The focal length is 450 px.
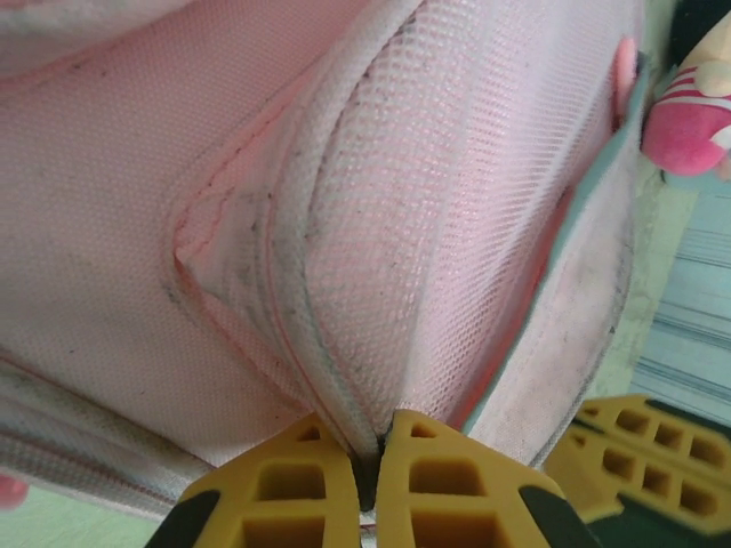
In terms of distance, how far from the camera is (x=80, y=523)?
17.3 cm

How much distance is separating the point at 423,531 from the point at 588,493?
0.11m

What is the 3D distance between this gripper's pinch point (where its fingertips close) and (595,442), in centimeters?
9.3

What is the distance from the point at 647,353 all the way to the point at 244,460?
80.4 cm

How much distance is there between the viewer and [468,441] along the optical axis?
7.6 cm

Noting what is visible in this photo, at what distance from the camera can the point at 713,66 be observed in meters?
0.38

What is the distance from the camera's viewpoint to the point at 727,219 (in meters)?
0.67

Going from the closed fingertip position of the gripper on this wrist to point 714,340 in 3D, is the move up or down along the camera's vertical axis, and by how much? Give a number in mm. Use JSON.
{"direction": "down", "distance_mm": 64}

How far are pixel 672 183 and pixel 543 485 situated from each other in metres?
0.58

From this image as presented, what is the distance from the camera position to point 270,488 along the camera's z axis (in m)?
0.07

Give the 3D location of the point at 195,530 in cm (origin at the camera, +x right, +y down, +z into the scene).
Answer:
(-2.0, 3.2, 5.5)

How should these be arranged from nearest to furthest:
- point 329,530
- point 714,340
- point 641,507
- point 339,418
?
point 329,530 < point 339,418 < point 641,507 < point 714,340

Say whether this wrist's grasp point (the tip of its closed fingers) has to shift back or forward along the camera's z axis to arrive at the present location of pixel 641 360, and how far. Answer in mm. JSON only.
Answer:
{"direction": "forward", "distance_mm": 620}

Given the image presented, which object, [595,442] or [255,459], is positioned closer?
[255,459]

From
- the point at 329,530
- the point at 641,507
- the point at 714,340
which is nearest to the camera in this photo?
the point at 329,530

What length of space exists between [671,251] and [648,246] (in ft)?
0.37

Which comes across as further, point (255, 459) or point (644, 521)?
point (644, 521)

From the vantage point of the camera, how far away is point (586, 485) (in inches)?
5.49

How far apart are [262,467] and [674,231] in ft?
2.33

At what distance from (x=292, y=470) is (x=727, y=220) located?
83.1 centimetres

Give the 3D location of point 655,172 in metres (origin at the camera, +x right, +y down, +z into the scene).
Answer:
(0.329, -0.113, 0.498)

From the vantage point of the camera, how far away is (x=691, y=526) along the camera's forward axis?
0.403 ft

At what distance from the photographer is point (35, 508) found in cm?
16.1

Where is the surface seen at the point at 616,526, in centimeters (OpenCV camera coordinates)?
(7.9, 7.8, 13.7)

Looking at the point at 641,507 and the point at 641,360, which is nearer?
the point at 641,507

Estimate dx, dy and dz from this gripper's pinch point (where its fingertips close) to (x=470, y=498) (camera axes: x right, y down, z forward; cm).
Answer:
(1.3, -0.4, -3.3)

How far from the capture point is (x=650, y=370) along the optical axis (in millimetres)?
703
